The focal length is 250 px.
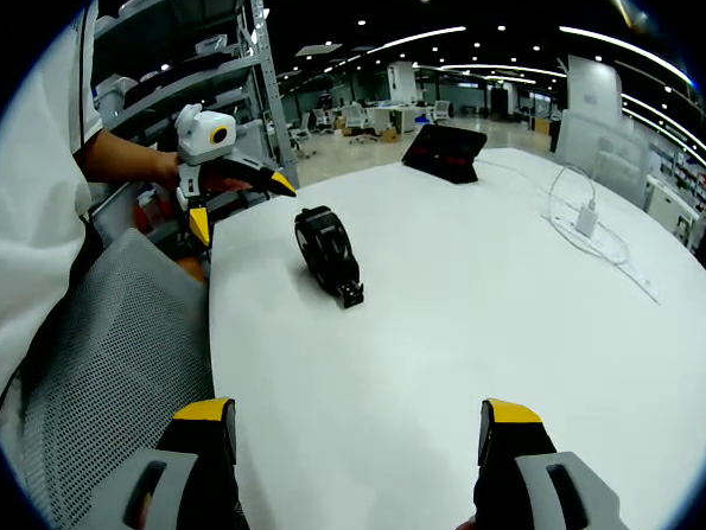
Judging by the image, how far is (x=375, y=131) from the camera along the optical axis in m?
3.71

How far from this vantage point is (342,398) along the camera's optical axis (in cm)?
18.9

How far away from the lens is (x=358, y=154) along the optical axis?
3.13 m

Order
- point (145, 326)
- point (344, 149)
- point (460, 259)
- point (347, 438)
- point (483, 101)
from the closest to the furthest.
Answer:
point (347, 438) → point (145, 326) → point (460, 259) → point (344, 149) → point (483, 101)

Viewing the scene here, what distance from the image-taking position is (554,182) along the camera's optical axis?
0.48 m

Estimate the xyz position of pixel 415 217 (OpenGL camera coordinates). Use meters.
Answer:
(0.102, 0.078, -0.397)

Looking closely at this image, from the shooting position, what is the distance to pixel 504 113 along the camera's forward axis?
439.5 centimetres

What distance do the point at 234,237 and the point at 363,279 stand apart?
12.13 inches

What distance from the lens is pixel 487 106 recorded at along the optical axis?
4515 mm

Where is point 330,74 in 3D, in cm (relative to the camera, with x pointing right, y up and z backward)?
(-54.5, 446.4, -459.4)

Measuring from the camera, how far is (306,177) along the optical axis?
2681mm

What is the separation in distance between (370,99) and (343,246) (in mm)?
6079

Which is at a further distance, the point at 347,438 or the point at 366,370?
the point at 366,370

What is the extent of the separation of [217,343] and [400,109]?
4113 mm

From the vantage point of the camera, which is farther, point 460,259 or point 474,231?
point 474,231

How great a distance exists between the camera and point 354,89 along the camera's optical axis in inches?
192.31

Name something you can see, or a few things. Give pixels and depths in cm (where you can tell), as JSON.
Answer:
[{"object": "wide white tabletop", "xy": [509, 308], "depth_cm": 23.4}, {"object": "mesh chair", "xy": [106, 345]}]

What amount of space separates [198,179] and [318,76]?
19.948 feet
